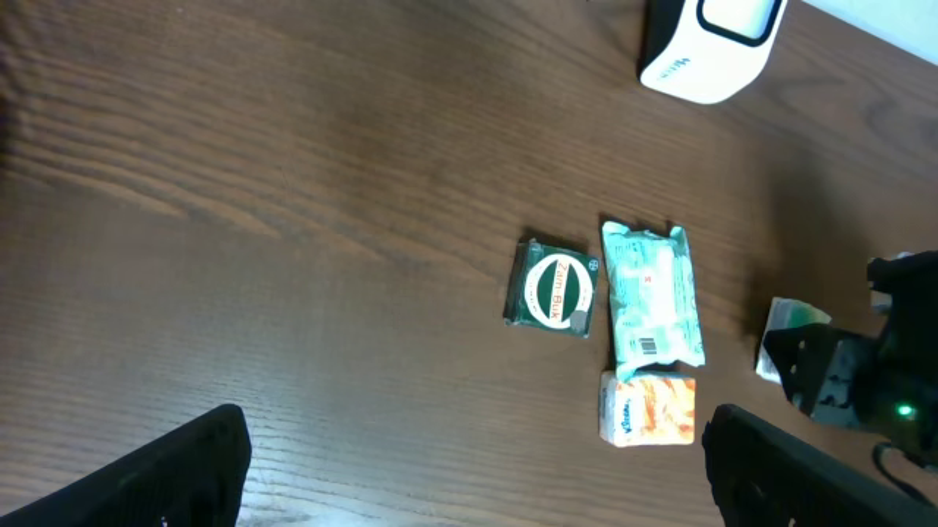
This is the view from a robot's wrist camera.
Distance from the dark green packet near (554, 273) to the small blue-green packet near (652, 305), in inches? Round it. 3
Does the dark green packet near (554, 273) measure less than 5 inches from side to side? yes
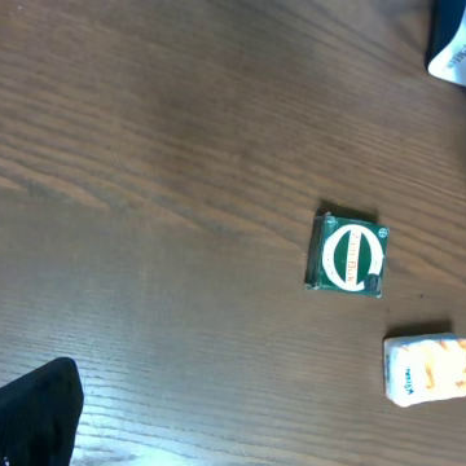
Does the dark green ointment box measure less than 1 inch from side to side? no
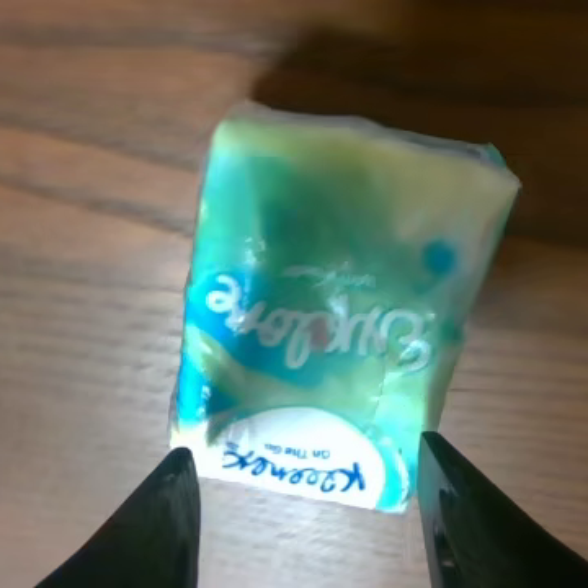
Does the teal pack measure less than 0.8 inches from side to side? no
